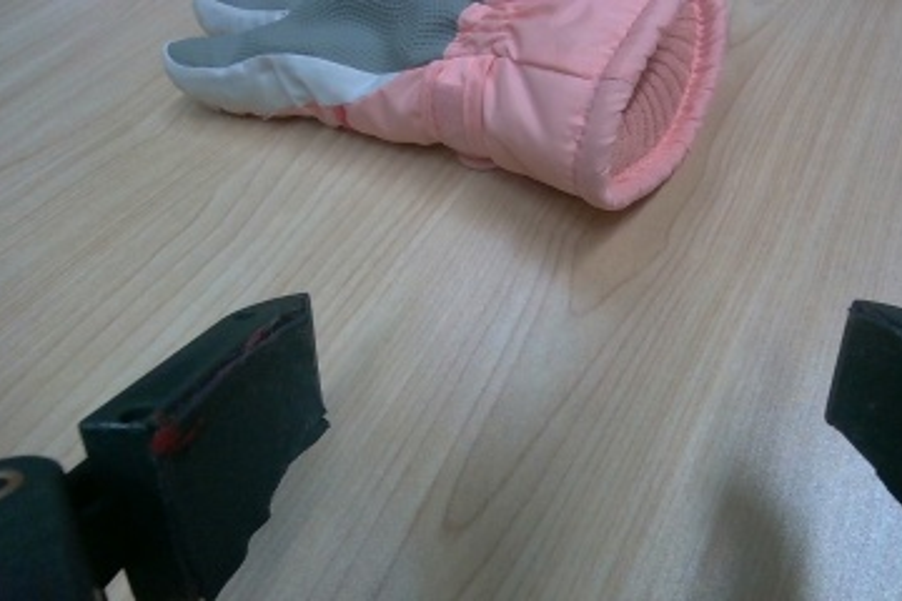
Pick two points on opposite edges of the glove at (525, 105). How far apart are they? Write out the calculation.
Physical span ≈ 17.4 cm
Opposite edges: (214, 105), (705, 105)
Span in the image = 705 - 214 = 491 px
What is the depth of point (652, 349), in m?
0.132
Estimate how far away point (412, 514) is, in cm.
11.6
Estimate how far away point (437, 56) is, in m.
0.157
